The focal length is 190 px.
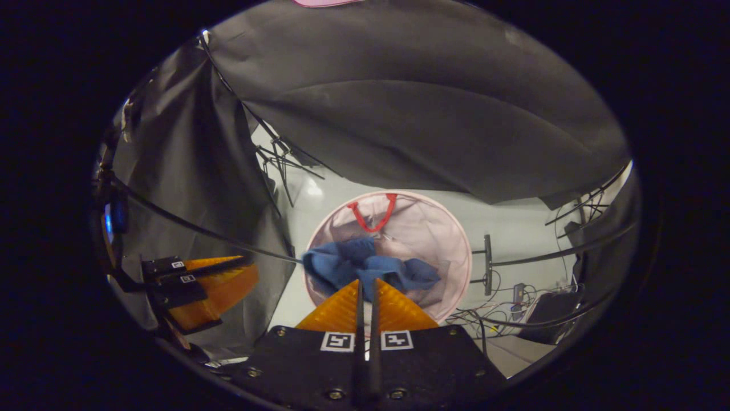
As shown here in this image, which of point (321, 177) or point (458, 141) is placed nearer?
point (458, 141)

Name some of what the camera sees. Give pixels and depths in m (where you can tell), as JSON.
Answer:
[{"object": "hamper", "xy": [428, 228], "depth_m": 0.440}, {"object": "garment", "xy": [354, 263]}]

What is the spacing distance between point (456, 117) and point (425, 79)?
0.136 metres

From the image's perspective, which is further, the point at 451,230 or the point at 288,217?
the point at 288,217

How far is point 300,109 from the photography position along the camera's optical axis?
0.471 m

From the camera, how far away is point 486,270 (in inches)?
24.28

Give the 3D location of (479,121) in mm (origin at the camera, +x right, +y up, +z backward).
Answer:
(282, 249, -338)

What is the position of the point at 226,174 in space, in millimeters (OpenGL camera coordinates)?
(-527, 152, -525)

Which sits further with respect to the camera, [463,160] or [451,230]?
[463,160]

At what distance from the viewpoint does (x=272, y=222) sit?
0.855 metres

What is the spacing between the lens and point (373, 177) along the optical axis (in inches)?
34.74

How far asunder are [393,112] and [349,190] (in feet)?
2.088

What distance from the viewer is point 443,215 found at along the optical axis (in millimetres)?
355

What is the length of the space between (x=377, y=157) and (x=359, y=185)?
34.4cm

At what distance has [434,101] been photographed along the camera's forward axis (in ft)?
1.100

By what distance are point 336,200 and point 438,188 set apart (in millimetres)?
547

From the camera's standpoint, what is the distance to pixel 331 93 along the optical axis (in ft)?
1.277

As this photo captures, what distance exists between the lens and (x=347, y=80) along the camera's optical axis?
0.337 meters
